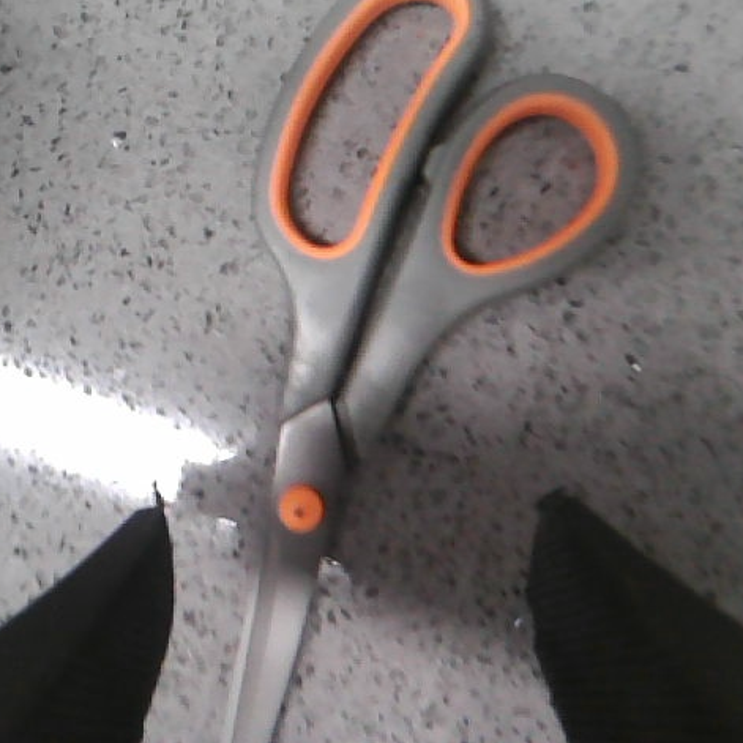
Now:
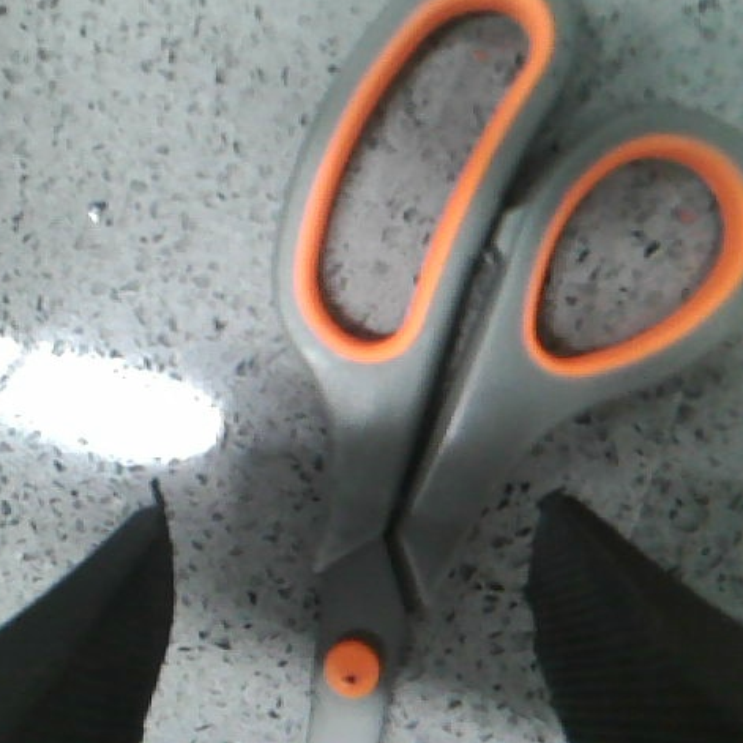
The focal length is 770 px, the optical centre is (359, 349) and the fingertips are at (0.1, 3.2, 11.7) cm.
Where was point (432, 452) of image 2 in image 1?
[370, 334]
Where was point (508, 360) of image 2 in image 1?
[431, 261]
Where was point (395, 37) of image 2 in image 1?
[352, 13]
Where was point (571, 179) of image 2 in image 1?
[482, 123]
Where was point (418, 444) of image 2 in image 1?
[360, 326]
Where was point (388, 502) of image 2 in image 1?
[335, 374]
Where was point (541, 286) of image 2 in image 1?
[459, 206]
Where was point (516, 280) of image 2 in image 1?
[439, 199]
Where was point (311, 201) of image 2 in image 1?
[285, 133]
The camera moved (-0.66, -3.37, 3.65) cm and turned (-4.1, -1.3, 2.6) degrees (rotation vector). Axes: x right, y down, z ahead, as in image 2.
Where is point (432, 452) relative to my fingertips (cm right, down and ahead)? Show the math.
In image 1: (370, 334)
Lens distortion: small
Corrected for the turn = (370, 334) rotated by (4.1, 1.3, -2.6) degrees = (386, 278)
Parallax in y = 278 − 452 = -174 px
Pixels from centre = 278 − 349 = -71 px
Depth = (focal length × move down − pixels from centre × move ahead) ÷ parallax = (770 × (-3.37) − (-71) × 3.65) ÷ (-174) = (-2594.9 − (-259.15)) ÷ (-174) = -2335.75 ÷ (-174) = 13.4 cm
Right of the camera = (x − centre x) × depth ÷ focal length = (432 − 359) × 13.4 ÷ 770 = 1.3 cm
Down from the camera = (y − centre y) × depth ÷ focal length = (452 − 349) × 13.4 ÷ 770 = 1.8 cm
Offset = (right, down, depth) − fingertips = (1.3, 1.8, 13.4) − (0.1, 3.2, 11.7) = (1.2, -1.4, 1.7) cm
Between the fingers? no
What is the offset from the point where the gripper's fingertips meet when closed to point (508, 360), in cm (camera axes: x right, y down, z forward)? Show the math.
In image 1: (431, 261)
Lens distortion: small
Corrected for the turn = (431, 261) rotated by (4.1, 1.3, -2.6) degrees = (444, 201)
Parallax in y = 201 − 360 = -159 px
Pixels from centre = 201 − 349 = -148 px
Depth = (focal length × move down − pixels from centre × move ahead) ÷ parallax = (770 × (-3.37) − (-148) × 3.65) ÷ (-159) = (-2594.9 − (-540.2)) ÷ (-159) = -2054.7 ÷ (-159) = 12.9 cm
Right of the camera = (x − centre x) × depth ÷ focal length = (508 − 359) × 12.9 ÷ 770 = 2.5 cm
Down from the camera = (y − centre y) × depth ÷ focal length = (360 − 349) × 12.9 ÷ 770 = 0.2 cm
Offset = (right, down, depth) − fingertips = (2.5, 0.2, 12.9) − (0.1, 3.2, 11.7) = (2.4, -3.0, 1.2) cm
Between the fingers? no
